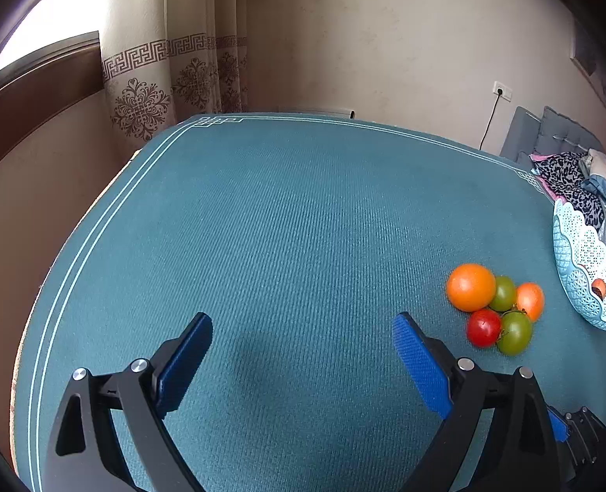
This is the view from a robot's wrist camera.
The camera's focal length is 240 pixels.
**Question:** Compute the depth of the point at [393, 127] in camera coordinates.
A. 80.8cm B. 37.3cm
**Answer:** B

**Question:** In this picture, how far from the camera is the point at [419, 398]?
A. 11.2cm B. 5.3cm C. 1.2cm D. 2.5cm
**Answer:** A

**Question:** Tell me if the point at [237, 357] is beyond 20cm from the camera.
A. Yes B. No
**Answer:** B

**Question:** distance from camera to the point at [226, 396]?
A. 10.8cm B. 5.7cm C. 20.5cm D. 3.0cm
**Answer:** A

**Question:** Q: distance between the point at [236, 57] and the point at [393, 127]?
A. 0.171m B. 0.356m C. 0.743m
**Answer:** C

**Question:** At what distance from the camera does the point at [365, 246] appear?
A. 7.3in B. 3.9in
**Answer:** A

